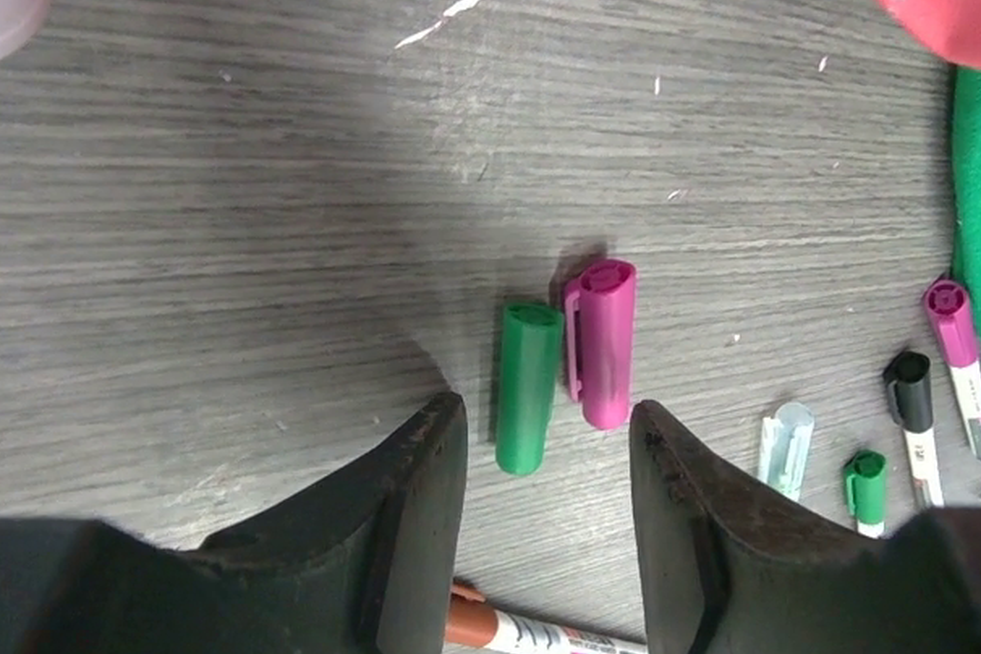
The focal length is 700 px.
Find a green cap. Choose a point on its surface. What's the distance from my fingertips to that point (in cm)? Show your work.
Where the fingertips would meet: pixel (543, 407), depth ~ 14.9 cm
Green cap: pixel (533, 322), depth ~ 13.5 cm
Ahead = object depth - fingertip depth = 13.5 - 14.9 = -1.4 cm
Right of the fingertips ~ -0.2 cm
Down from the fingertips ~ -1.8 cm
Total distance = sqrt(ahead**2 + right**2 + down**2) = sqrt((-1.4)**2 + (-0.2)**2 + (-1.8)**2) = 2.3 cm
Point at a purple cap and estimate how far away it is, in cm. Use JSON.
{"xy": [947, 298], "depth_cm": 21.7}
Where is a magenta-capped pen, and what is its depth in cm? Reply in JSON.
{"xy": [599, 293], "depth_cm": 13.8}
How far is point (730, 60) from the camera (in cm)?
13.6
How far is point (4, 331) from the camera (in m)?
0.10
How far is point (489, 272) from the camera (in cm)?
13.5
